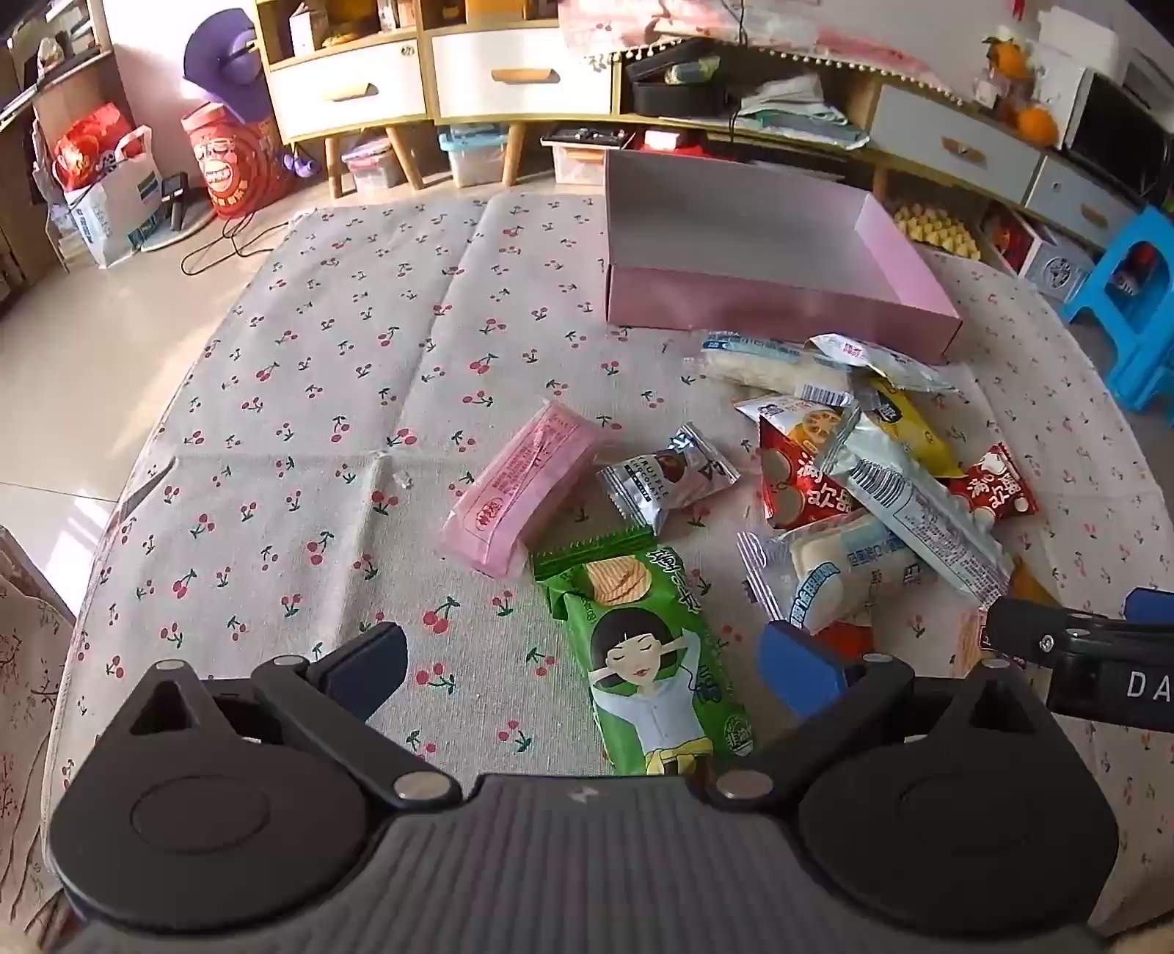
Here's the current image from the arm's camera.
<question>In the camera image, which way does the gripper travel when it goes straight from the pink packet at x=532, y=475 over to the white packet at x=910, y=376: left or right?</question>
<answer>Right</answer>
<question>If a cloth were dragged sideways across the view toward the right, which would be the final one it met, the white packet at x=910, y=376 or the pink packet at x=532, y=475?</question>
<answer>The white packet</answer>
